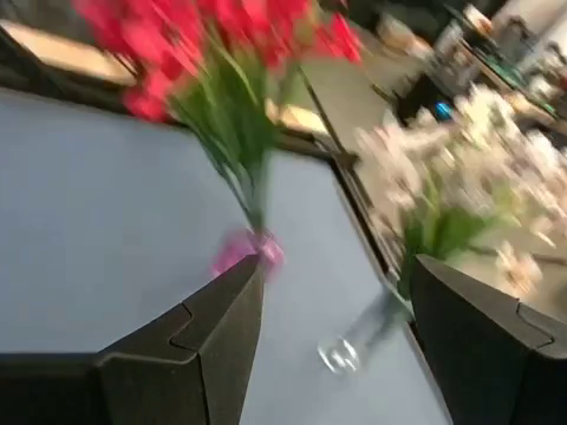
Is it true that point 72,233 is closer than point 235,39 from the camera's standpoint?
No

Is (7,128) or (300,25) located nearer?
(300,25)

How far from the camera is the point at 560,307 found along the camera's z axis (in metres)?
2.468

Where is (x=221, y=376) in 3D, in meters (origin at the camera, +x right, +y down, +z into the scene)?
(-0.011, 0.028, 0.067)

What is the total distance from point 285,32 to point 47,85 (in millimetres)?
435

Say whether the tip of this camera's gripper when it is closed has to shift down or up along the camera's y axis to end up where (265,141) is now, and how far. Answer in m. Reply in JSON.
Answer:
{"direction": "up", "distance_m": 0.084}

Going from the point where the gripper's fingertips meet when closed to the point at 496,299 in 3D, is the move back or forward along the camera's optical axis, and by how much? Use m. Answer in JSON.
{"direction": "back", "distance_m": 0.034}

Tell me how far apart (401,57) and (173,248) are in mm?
5437

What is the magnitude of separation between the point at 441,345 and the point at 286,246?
0.480m

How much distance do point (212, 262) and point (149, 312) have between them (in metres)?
0.103

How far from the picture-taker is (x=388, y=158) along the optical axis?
0.254 meters

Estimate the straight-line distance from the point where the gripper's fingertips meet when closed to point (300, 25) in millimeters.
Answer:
254

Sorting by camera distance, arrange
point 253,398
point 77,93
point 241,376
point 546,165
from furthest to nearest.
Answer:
point 77,93
point 253,398
point 546,165
point 241,376

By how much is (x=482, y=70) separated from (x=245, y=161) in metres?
3.425

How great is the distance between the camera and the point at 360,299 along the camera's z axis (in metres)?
0.554

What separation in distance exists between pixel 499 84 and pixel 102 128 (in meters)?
3.208

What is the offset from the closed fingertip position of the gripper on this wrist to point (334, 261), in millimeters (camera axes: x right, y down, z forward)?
(62, 58, 480)

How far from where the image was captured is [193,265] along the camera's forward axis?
474 millimetres

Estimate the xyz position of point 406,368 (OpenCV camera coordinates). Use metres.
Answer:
(0.164, 0.207, 0.497)

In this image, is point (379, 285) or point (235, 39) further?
point (379, 285)

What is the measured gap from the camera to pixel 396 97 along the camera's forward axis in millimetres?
3786

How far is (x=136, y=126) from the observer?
61.6 cm

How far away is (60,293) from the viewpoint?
38.6 cm

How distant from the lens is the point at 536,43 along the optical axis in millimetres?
3261

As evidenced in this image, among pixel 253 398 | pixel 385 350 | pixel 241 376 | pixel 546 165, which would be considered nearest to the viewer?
pixel 241 376

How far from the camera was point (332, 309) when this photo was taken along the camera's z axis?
20.34 inches

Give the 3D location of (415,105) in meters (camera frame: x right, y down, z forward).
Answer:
(1.218, -0.987, 3.438)
